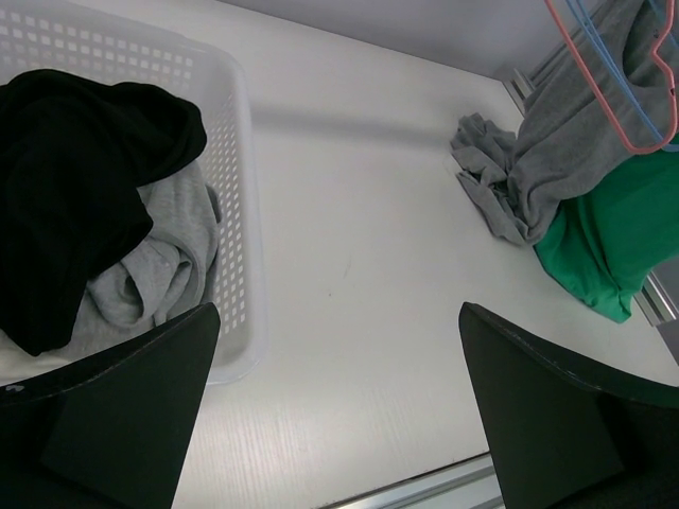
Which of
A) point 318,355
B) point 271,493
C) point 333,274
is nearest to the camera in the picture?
point 271,493

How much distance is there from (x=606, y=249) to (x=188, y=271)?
62.1 centimetres

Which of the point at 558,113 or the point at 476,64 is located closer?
the point at 558,113

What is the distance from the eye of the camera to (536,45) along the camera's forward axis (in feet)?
3.03

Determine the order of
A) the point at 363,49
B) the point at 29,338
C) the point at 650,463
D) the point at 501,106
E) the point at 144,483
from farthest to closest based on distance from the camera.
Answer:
the point at 501,106
the point at 363,49
the point at 29,338
the point at 144,483
the point at 650,463

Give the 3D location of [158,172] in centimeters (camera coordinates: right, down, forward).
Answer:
(-14.0, -6.8, 31.7)

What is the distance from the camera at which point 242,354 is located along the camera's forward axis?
0.29 m

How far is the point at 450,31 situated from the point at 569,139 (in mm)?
384

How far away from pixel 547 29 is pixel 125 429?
108.0 centimetres

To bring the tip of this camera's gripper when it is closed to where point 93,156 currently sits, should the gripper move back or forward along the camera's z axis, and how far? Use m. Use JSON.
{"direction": "forward", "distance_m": 0.115}

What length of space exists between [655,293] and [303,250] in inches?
25.70

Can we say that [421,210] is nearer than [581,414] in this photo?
No

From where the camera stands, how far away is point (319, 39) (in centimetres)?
70.0

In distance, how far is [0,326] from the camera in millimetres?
266

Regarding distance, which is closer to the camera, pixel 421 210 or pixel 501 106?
pixel 421 210

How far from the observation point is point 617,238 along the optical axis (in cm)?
62.3

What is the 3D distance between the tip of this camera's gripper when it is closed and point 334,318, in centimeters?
31.6

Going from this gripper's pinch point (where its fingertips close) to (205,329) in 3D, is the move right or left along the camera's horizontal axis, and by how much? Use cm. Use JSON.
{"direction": "left", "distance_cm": 4.3}

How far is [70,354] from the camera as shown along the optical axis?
30.3 centimetres

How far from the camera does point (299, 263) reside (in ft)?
1.56

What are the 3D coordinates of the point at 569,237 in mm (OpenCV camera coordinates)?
(380, -40, 691)

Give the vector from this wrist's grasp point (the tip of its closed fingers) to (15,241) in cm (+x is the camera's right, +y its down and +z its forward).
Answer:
(-19.9, -2.9, 10.3)

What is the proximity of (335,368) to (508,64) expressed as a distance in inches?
34.12

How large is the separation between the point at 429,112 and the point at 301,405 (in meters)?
0.56

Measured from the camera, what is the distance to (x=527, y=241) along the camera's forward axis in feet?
2.16

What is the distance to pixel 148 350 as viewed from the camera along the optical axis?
9.6 cm

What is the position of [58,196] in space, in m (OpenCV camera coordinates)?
(-0.177, -0.040, 0.257)
